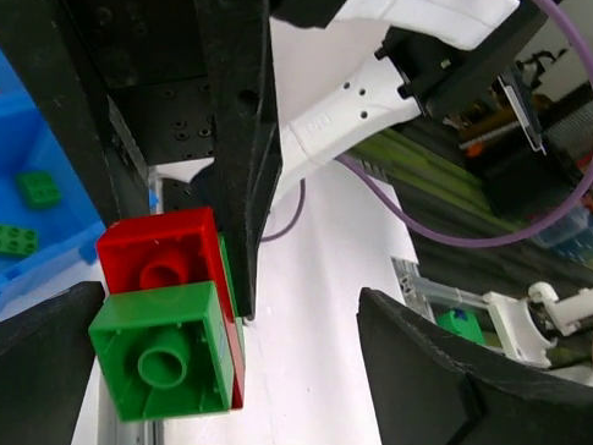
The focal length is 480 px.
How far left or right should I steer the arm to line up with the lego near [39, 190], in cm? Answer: Estimate: 22.4 cm left.
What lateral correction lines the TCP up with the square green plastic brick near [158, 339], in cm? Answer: Best guess: 1.7 cm left.
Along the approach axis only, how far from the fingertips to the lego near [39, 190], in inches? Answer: 11.6 in more.
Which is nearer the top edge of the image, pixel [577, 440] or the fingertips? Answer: The fingertips are closer to the top edge than pixel [577, 440].
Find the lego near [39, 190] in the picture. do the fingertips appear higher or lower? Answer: In the picture, the fingertips appear lower than the lego near [39, 190].
